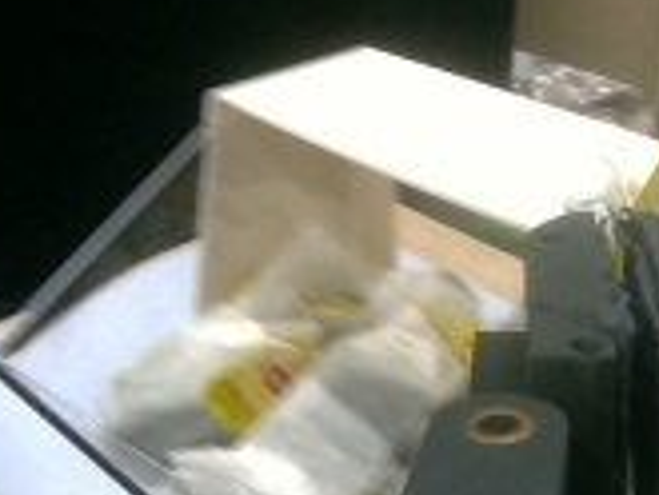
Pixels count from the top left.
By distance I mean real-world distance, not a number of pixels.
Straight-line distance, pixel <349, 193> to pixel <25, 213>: 86.8 centimeters.
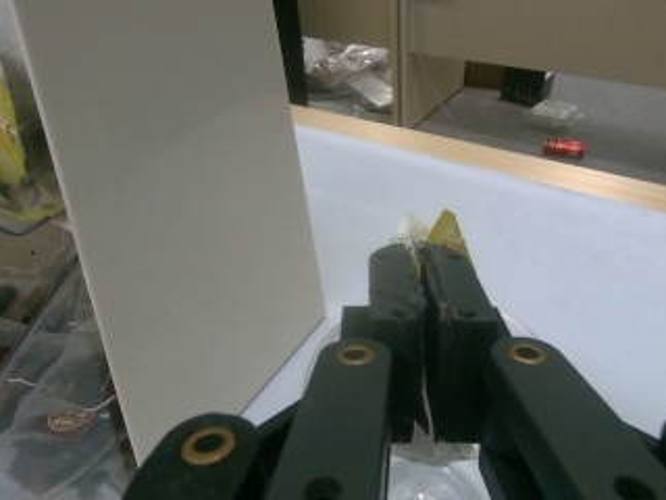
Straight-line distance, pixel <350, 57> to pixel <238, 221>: 225.3 centimeters.
